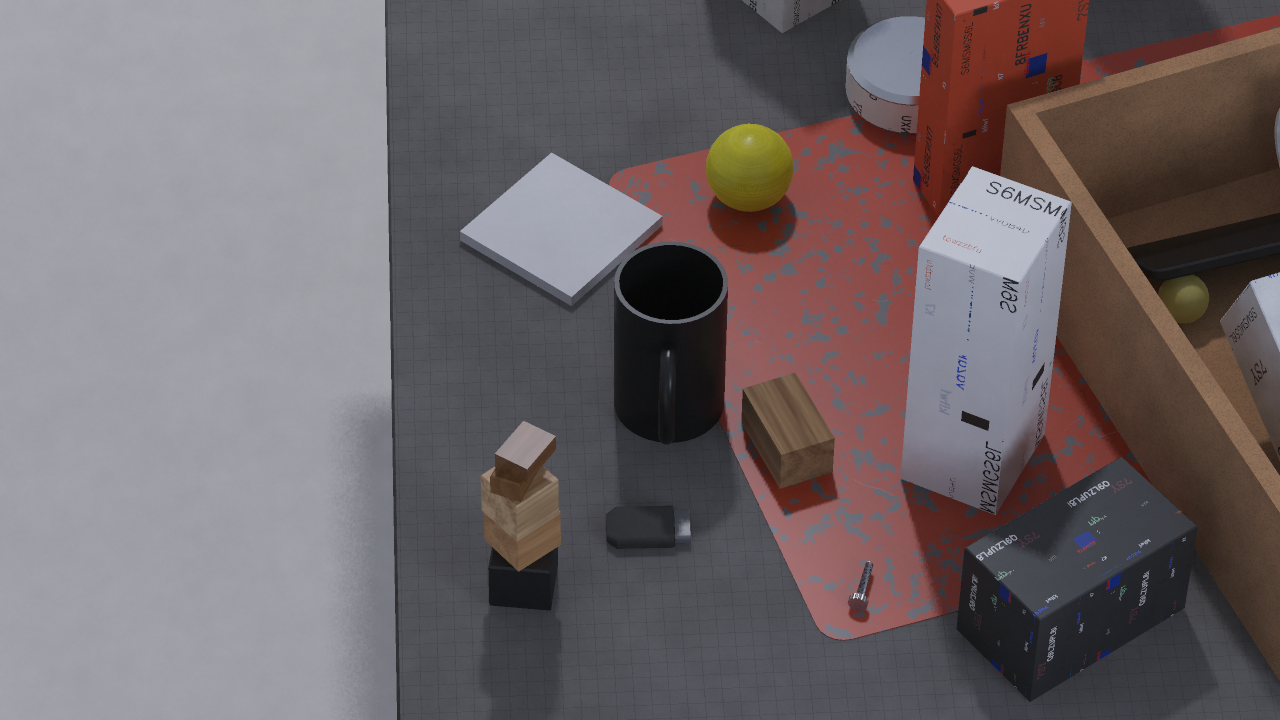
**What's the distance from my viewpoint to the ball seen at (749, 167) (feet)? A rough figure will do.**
9

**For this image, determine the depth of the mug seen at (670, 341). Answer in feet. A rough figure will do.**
8

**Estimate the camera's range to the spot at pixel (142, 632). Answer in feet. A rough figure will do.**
12

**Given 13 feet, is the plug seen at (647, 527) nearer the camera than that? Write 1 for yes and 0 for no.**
1

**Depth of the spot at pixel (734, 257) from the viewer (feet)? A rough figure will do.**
9

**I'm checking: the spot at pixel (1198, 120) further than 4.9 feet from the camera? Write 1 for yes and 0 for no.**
1

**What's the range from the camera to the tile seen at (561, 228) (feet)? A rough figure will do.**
9

